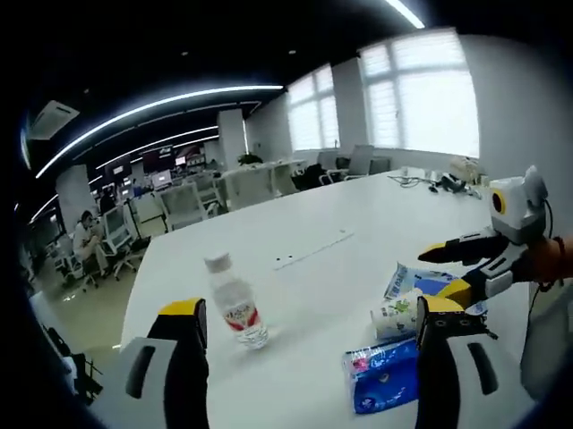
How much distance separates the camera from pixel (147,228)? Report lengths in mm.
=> 3224 millimeters.
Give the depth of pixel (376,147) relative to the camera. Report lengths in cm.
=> 261.1 centimeters.
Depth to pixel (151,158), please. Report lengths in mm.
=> 2152 millimeters.
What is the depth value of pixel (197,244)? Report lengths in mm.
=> 630 millimeters.
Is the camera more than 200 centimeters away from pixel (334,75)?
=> Yes.
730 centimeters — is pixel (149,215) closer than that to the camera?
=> Yes.
